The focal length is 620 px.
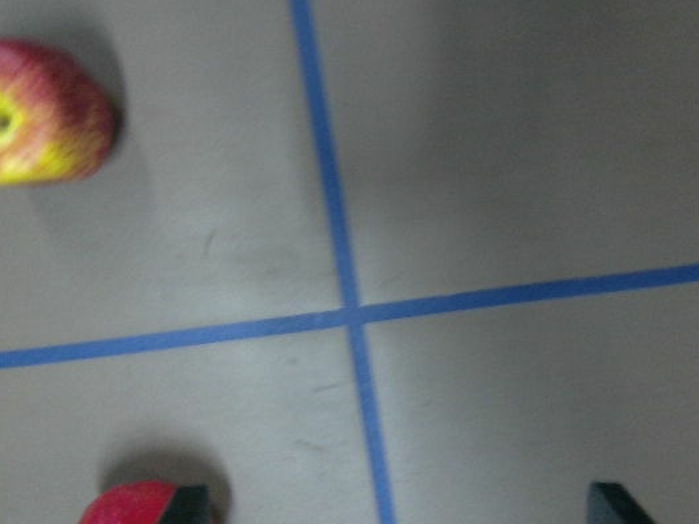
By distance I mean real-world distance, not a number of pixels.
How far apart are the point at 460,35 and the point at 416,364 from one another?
0.174 meters

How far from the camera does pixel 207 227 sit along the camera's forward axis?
33.1 centimetres

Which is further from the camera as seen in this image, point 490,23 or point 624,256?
point 624,256

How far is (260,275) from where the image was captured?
0.335 metres

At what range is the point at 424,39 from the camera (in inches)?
12.04

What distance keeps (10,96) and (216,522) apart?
10.19 inches

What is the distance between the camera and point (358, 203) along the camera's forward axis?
1.066ft

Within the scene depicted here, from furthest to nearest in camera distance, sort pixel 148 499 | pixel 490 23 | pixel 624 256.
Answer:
pixel 148 499 > pixel 624 256 > pixel 490 23

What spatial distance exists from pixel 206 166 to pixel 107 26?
3.27 inches

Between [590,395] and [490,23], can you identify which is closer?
[490,23]

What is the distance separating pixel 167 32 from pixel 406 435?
251 millimetres

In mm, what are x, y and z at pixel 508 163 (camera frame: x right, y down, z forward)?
(82, -51, 318)

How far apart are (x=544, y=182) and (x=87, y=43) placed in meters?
0.243

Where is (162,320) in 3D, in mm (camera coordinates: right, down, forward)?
(-104, 33, 343)

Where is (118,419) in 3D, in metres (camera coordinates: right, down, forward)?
(-0.134, 0.091, 0.357)

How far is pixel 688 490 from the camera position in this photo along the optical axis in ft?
1.164

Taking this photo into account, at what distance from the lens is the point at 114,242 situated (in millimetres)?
334

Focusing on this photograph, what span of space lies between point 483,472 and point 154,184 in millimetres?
246

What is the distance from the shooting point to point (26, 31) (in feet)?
1.025

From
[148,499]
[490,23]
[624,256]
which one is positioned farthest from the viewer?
[148,499]

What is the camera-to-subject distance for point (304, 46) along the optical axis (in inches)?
12.15

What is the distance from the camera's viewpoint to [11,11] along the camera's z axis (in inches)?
12.21
